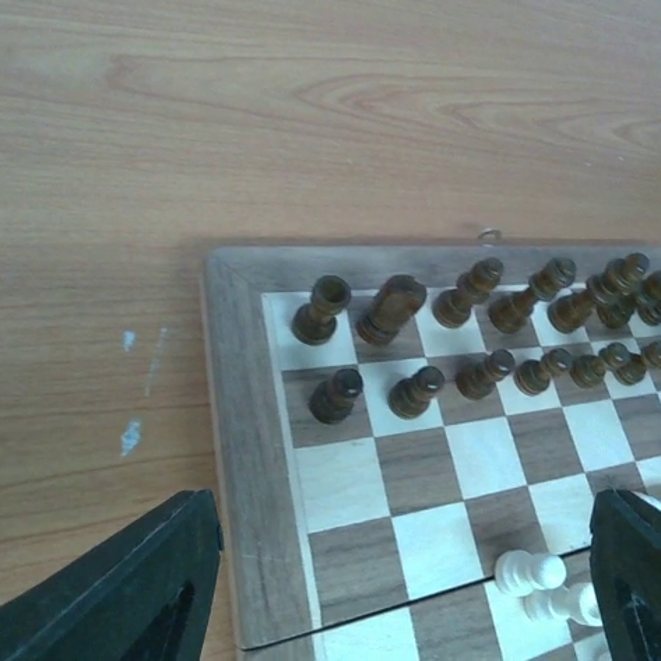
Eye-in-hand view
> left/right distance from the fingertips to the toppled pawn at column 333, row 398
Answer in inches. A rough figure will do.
To be in line with the toppled pawn at column 333, row 398, the fingertips should slide 1 in left.
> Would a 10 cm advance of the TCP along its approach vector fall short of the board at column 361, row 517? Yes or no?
no
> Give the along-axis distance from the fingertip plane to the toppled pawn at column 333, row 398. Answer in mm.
Looking down the gripper's axis, the fingertips are behind the toppled pawn at column 333, row 398 by 88 mm.
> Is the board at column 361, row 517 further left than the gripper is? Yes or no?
yes
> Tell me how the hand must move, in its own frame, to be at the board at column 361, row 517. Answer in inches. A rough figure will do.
The fingertips will meet the board at column 361, row 517 after a gripper-frame move of 1 in left, 3 in down and 3 in forward.
